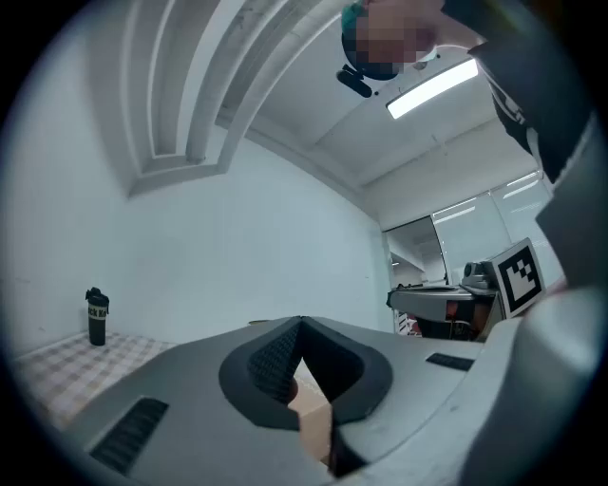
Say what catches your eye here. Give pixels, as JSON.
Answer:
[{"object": "bottle", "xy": [98, 316]}]

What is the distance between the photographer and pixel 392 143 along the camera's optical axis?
1.94m

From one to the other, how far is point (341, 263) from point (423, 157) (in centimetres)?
266.7

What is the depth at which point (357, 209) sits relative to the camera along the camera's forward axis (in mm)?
2250

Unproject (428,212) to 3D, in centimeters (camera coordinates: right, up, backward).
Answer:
(212.7, 51.5, -196.9)

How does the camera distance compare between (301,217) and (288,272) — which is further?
(301,217)

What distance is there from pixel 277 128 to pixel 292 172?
948mm

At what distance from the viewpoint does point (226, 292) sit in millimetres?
740

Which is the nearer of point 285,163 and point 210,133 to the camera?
point 210,133

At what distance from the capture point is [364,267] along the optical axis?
1821mm

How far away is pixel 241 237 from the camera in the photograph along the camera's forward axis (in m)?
0.90

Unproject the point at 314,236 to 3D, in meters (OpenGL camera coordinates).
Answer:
(0.100, 0.052, -1.371)

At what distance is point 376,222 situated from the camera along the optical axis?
2.69m

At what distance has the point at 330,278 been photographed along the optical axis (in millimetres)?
1330

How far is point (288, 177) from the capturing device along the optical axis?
4.547 feet

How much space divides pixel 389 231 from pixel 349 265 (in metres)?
1.76

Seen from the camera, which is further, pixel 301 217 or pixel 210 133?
pixel 301 217

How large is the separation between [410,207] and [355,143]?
1511 mm
